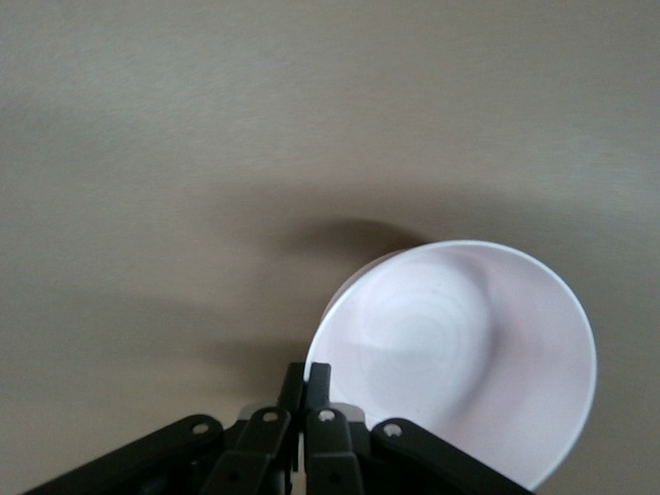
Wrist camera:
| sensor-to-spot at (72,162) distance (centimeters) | 17 |
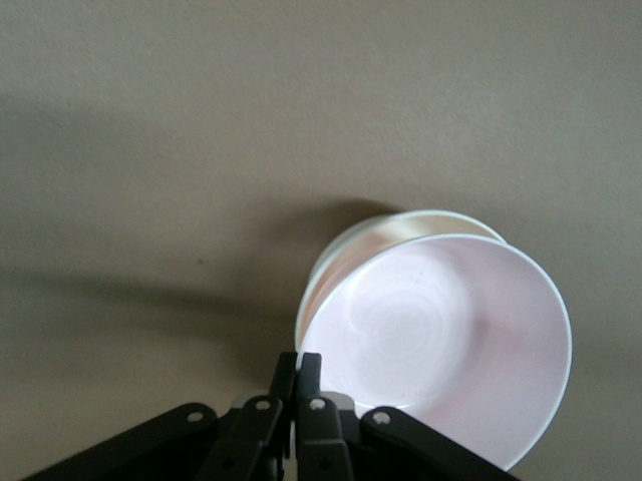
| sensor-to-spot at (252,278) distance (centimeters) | 21 |
